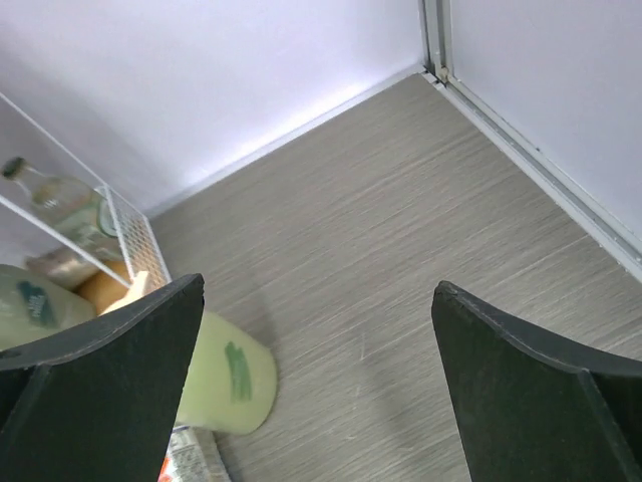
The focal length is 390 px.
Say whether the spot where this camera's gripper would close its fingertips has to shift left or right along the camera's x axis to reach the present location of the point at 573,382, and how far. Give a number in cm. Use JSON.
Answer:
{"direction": "right", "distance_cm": 4.5}

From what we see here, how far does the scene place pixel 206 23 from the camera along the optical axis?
44.6 cm

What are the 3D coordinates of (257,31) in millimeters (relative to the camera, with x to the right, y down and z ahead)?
(-79, -253, 472)

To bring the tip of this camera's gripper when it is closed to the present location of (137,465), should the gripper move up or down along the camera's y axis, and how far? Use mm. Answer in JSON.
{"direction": "down", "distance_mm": 39}

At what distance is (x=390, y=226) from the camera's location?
1.429 feet

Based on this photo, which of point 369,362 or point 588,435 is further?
point 369,362

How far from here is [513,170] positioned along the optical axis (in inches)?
16.79

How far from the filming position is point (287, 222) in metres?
0.485

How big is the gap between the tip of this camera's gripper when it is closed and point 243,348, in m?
0.206

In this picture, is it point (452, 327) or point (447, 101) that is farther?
point (447, 101)

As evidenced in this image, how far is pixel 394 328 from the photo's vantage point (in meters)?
0.375

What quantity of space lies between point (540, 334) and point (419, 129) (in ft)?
1.461

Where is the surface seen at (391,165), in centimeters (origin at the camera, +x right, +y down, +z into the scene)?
(8.5, -9.2, 48.0)

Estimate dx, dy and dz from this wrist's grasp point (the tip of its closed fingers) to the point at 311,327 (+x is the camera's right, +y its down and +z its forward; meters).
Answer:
(-0.009, 0.071, 0.253)

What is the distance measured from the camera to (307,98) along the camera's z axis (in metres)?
0.562

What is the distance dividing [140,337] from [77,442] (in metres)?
0.028

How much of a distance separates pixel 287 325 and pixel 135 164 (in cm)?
31.5

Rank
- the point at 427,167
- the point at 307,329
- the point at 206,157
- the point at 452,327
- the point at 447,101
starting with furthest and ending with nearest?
the point at 206,157 → the point at 447,101 → the point at 427,167 → the point at 307,329 → the point at 452,327

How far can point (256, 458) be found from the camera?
1.159ft

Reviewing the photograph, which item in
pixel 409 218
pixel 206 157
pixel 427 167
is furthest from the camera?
pixel 206 157

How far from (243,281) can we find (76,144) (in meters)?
0.271

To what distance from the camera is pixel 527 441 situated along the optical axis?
0.260 feet

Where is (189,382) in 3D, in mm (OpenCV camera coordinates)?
(-92, 98, 270)

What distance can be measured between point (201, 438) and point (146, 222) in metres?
0.319

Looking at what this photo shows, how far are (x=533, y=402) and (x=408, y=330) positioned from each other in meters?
0.300

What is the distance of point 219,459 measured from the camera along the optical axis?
0.343 meters

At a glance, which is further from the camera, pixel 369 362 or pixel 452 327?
pixel 369 362
